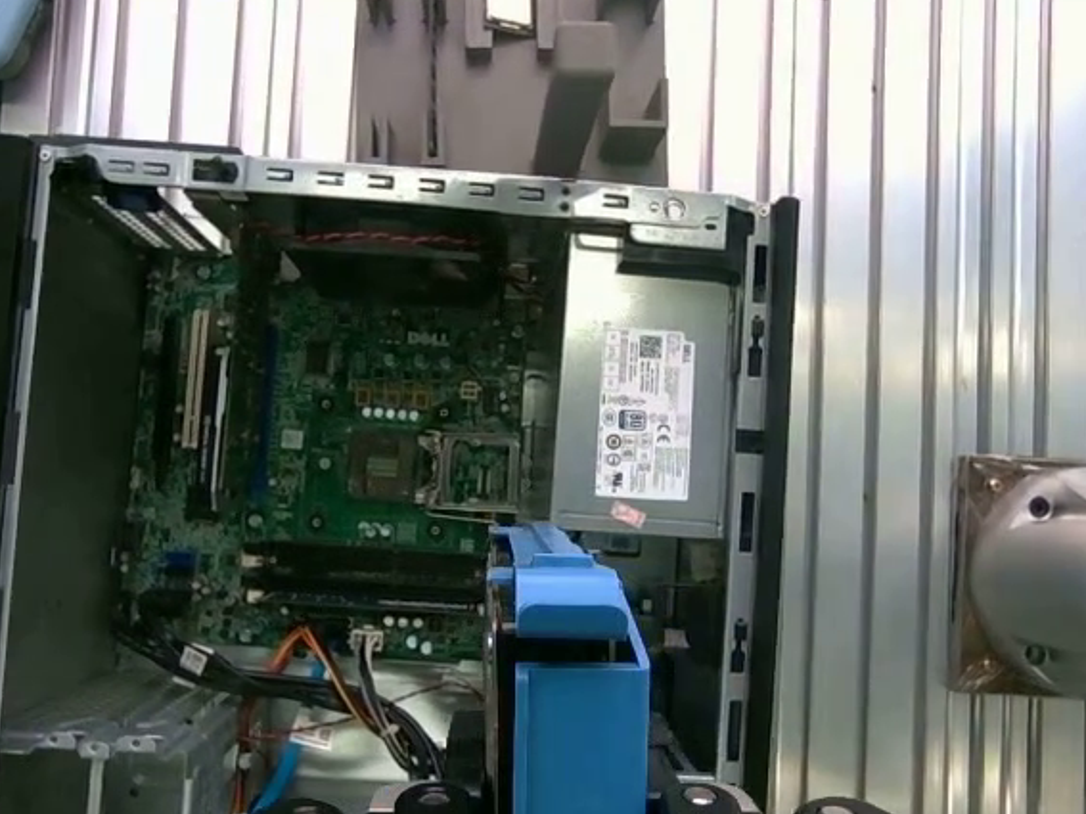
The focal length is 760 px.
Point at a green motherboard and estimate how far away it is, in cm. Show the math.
Pixel: (326, 447)
Endpoints: (135, 443), (521, 480)
Size in the image = √((521 − 135)² + (480 − 443)²) = 388 px
True size ≈ 24.5 cm
Distance from the camera = focal length × true size / size in the image = 760 × 24.5 / 388 = 48.0 cm
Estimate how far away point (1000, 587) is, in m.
0.481
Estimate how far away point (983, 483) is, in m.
0.506
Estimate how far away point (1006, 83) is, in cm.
53.0
